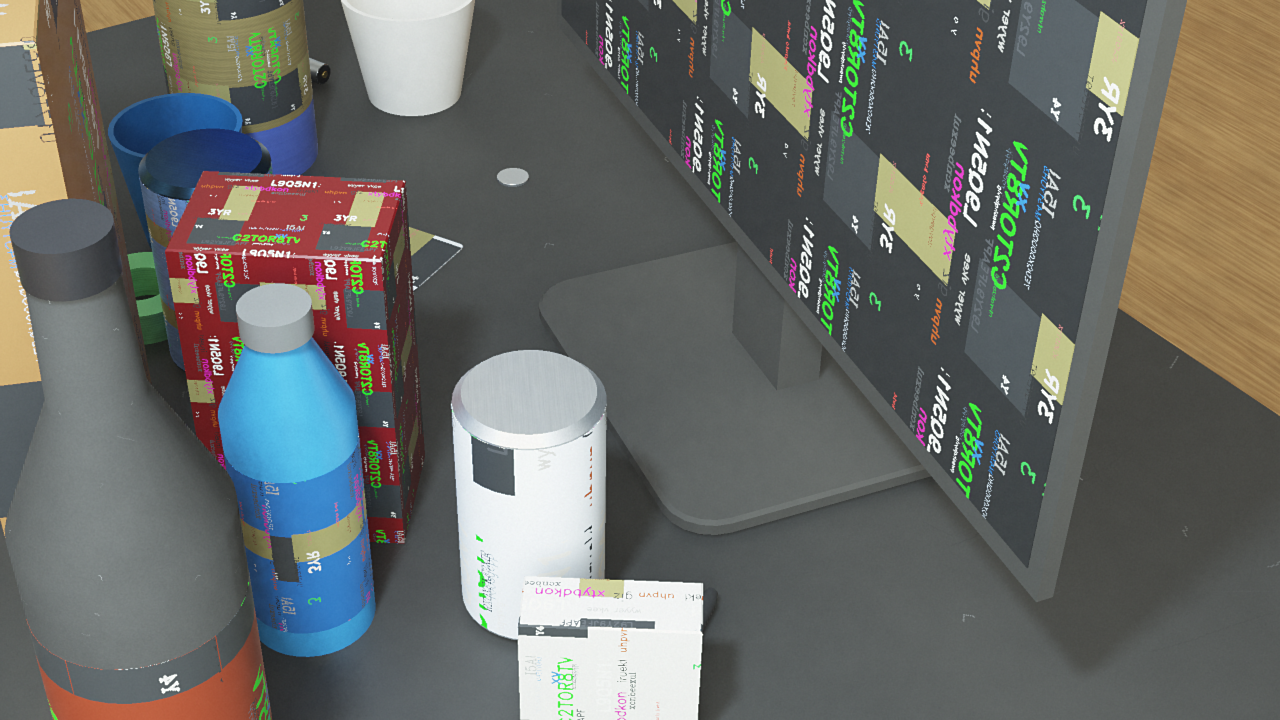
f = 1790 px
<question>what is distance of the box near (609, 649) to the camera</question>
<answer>Approximately 73.2 cm.</answer>
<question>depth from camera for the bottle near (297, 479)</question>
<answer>Approximately 73.9 cm.</answer>
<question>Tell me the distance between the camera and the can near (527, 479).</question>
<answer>Approximately 74.8 cm.</answer>
